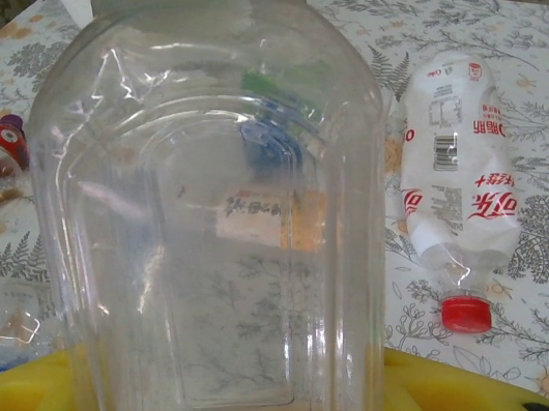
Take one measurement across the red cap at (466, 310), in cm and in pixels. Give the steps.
Physical size ≈ 2.4 cm
Edges: (466, 296), (466, 332)
Size in the image = 332 - 296 = 36 px
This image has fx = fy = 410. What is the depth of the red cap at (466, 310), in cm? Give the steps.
Depth = focal length * physical size / size in the image = 410 * 2.4 / 36 = 27.3 cm
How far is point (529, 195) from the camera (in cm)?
32.5
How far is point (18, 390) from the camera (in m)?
0.070
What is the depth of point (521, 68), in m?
0.398
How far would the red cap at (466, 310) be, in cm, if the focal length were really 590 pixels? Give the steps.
Depth = focal length * physical size / size in the image = 590 * 2.4 / 36 = 39.3 cm
